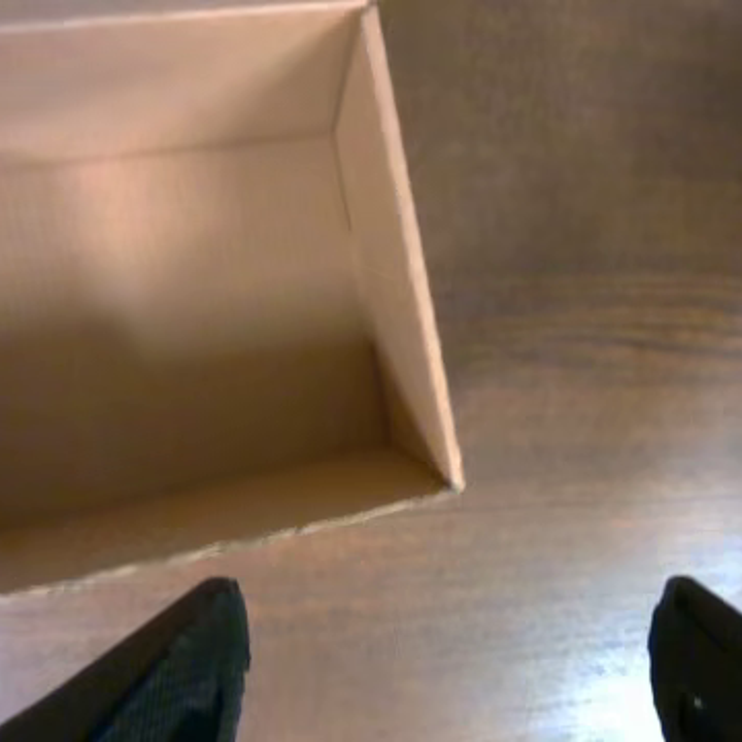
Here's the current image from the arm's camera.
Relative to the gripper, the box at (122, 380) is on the left.
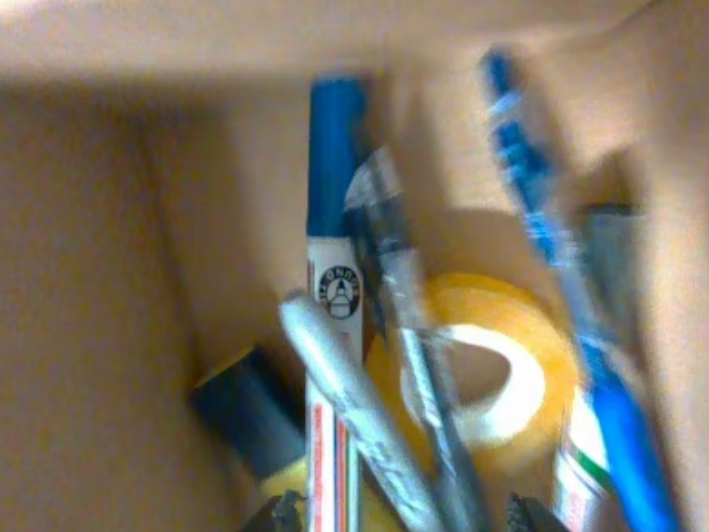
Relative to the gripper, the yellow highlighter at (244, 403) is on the left.
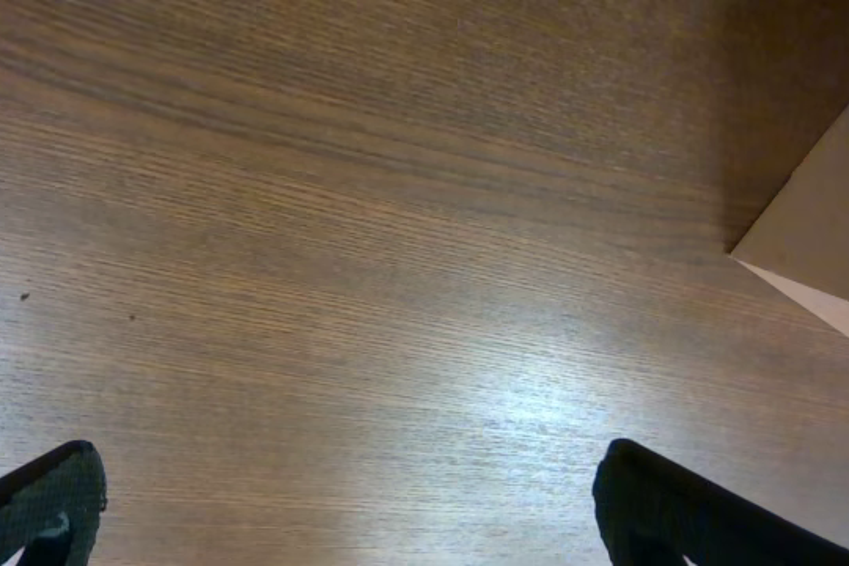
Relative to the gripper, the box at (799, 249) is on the right.
